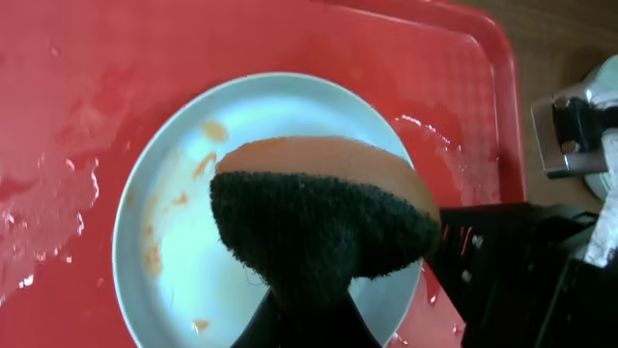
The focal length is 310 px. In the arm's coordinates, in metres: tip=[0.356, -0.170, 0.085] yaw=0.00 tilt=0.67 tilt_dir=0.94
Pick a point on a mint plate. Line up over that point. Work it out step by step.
Mint plate: pixel (184, 252)
Going straight down, the gripper lands at: (237, 243)
Offset right in the picture ≈ -0.028 m
Offset up in the picture ≈ -0.003 m
Picture right, in the arm's axes = (cos(yaw), sin(yaw)) = (cos(0.00), sin(0.00)) = (1.000, 0.000)
Picture up, in the arm's axes = (-sin(yaw), cos(yaw)) = (0.000, 1.000)
Move = offset right × picture right + offset up × picture up = -0.028 × (1.000, 0.000) + (-0.003) × (0.000, 1.000) = (-0.028, -0.003) m
New position = tip + move = (0.356, -0.170) + (-0.028, -0.003) = (0.328, -0.173) m
Length of the move = √((-0.028)² + (-0.003)²) = 0.028 m
Already lined up (within 0.02 m)? 0.028 ≥ 0.02, so no
